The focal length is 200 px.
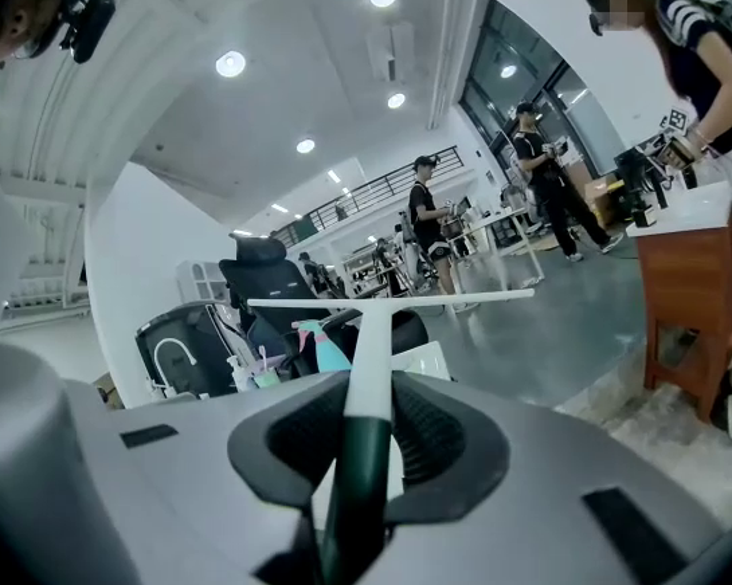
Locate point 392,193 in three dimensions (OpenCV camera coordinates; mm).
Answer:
(761, -2841, 5399)

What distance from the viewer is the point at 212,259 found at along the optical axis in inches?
110.69

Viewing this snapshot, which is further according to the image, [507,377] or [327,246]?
[327,246]

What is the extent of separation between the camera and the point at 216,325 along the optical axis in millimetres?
1397

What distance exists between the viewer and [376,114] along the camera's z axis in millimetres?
4222

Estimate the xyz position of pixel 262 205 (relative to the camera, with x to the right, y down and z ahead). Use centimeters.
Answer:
(-333.0, -270.7, 576.7)

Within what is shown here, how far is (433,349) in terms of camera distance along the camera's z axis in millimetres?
468

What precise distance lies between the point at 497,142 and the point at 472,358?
5301 millimetres

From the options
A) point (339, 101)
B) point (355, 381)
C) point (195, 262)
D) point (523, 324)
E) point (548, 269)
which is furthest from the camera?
point (339, 101)

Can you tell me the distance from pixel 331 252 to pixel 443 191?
3.777 meters

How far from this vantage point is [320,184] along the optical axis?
18.814 ft

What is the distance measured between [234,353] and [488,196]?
6269mm

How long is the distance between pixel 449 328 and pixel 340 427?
1.890 metres

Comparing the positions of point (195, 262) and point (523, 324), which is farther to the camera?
point (195, 262)

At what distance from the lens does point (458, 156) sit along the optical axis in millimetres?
4873

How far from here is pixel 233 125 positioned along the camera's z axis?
3.071m

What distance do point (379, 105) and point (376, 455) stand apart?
6163mm

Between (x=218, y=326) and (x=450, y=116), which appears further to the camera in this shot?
(x=450, y=116)

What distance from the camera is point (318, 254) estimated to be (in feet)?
19.742

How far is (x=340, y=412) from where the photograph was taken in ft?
0.307

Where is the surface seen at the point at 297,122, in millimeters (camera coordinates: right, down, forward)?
(-1667, -3945, 3732)

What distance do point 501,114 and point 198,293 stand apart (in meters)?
6.504

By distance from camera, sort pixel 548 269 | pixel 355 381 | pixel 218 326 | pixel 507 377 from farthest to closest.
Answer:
pixel 548 269, pixel 218 326, pixel 507 377, pixel 355 381
